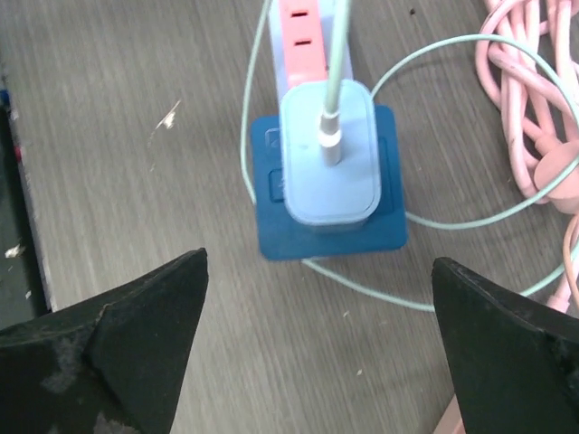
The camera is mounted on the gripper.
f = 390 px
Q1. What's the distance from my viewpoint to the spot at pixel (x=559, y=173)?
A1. Approximately 18.1 cm.

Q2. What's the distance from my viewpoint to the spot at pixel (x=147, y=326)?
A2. Approximately 10.4 cm.

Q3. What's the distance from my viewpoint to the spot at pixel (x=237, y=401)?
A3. Approximately 23.4 cm.

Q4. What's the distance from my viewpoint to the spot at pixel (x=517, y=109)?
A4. Approximately 19.6 cm.

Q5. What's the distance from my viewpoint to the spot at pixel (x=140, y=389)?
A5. Approximately 10.1 cm.

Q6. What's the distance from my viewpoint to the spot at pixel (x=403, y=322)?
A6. Approximately 22.6 cm.

